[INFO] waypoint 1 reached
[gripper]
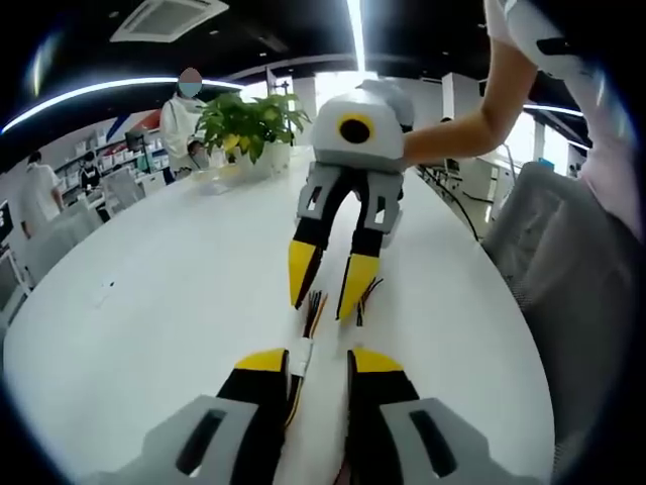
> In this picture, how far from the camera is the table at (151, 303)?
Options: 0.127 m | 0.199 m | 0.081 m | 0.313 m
0.199 m
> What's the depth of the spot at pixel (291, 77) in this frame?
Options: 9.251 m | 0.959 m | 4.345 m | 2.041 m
4.345 m
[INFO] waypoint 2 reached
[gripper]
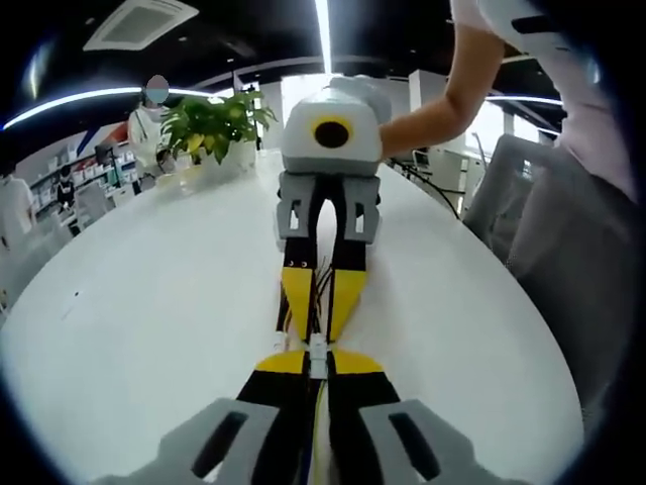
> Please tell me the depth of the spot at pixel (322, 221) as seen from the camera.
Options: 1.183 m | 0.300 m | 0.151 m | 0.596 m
0.300 m
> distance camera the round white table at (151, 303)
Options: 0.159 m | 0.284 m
0.159 m
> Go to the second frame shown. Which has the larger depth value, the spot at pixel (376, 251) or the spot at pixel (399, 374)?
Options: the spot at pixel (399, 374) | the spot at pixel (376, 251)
the spot at pixel (376, 251)
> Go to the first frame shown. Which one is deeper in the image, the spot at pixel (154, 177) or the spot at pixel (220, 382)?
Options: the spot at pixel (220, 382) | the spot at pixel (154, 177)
the spot at pixel (154, 177)
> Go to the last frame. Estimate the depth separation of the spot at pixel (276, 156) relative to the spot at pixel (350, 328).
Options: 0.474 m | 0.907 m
0.907 m
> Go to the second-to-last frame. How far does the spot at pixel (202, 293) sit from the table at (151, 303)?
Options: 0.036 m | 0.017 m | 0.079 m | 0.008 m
0.079 m
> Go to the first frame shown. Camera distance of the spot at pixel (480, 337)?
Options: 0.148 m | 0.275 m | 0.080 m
0.148 m
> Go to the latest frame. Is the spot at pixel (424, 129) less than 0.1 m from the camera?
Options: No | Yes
No
